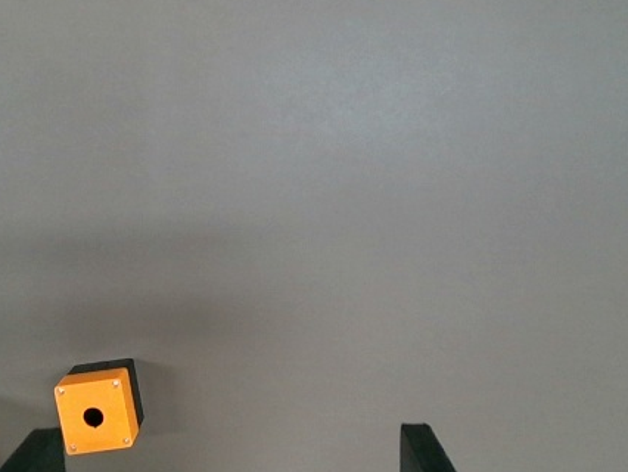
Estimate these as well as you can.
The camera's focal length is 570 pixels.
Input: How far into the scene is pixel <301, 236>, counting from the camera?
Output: 64.6 cm.
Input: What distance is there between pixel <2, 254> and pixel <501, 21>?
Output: 61.1 cm.
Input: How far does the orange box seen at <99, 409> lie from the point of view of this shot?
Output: 59.1 cm.
